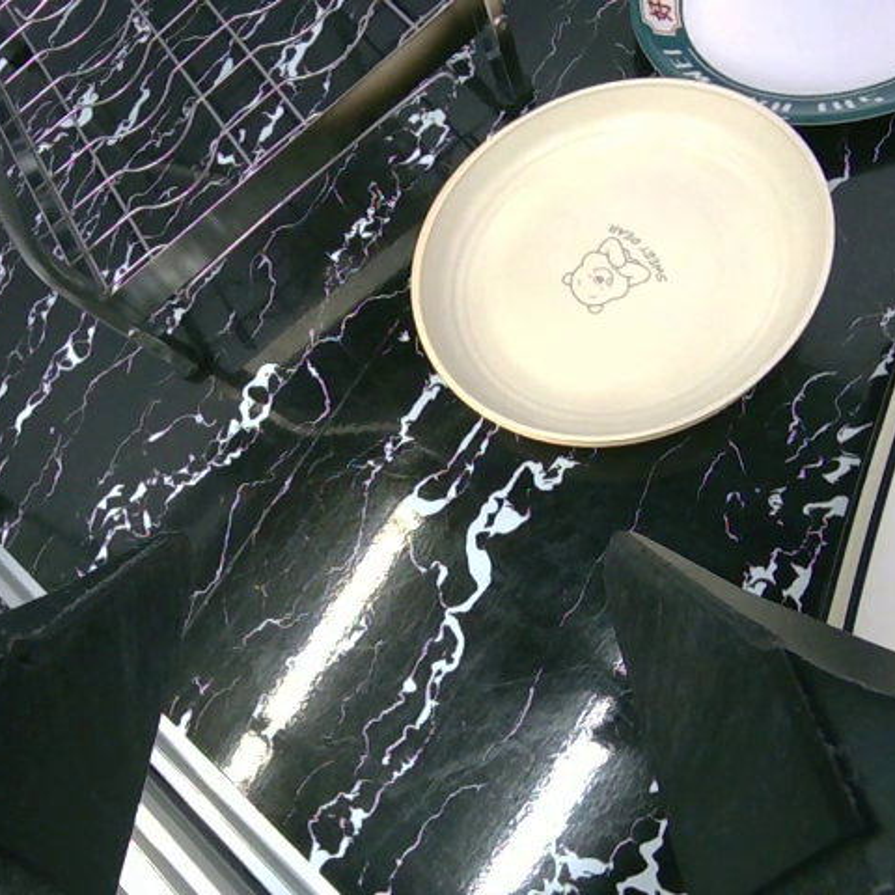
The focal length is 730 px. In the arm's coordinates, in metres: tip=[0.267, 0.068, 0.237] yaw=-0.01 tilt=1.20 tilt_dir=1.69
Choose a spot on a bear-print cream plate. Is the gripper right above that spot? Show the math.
Bear-print cream plate: pixel (623, 260)
Spot straight below the gripper: (548, 629)
Offset right in the image ≈ 0.053 m
Offset up in the image ≈ 0.183 m
Image right, in the arm's axes = (cos(yaw), sin(yaw)) = (cos(-0.01), sin(-0.01)) = (1.000, -0.010)
Image up, in the arm's axes = (-sin(yaw), cos(yaw)) = (0.010, 1.000)
Move = offset right · image right + offset up · image up = 0.053 · (1.000, -0.010) + 0.183 · (0.010, 1.000) = (0.055, 0.182) m
Target = tip + move = (0.267, 0.068) + (0.055, 0.182) = (0.322, 0.250) m
Length of the move = √(0.055² + 0.182²) = 0.190 m
Lined up (within 0.02 m)? 0.190 ≥ 0.02, so no
